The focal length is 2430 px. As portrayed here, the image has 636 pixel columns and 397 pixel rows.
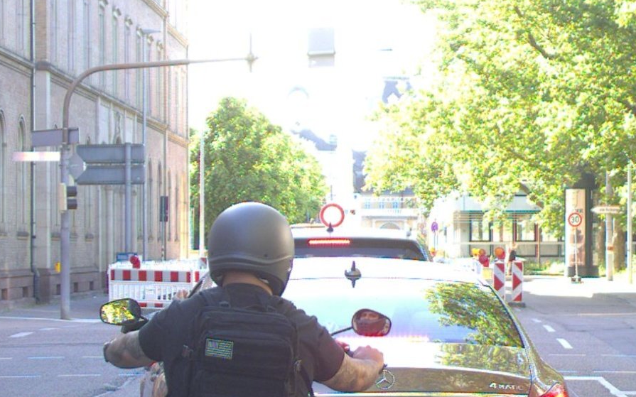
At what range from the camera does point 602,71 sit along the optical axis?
234 ft

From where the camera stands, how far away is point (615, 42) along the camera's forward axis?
70.3 meters

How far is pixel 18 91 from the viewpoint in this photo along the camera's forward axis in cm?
5562

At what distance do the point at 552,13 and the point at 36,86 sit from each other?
2144 centimetres

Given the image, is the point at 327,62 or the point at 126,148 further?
the point at 126,148

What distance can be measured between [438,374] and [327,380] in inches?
97.8

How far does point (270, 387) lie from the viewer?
706 cm

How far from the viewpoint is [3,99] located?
176 feet

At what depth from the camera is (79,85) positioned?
2486 inches

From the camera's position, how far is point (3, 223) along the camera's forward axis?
54.2 meters

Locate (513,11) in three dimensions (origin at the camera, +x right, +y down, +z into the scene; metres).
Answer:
(6.24, -5.94, 77.72)

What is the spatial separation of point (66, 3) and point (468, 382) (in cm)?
5223

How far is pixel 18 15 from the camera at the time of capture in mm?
55868

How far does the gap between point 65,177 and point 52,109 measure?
1733 mm

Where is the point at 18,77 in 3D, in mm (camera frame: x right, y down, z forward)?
(-6777, -2735, 55687)

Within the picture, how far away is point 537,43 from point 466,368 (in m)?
70.3

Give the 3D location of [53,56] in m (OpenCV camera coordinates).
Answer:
(-6.54, -3.49, 60.78)

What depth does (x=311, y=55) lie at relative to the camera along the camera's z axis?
52.1 meters

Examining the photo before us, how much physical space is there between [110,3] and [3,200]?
671 inches
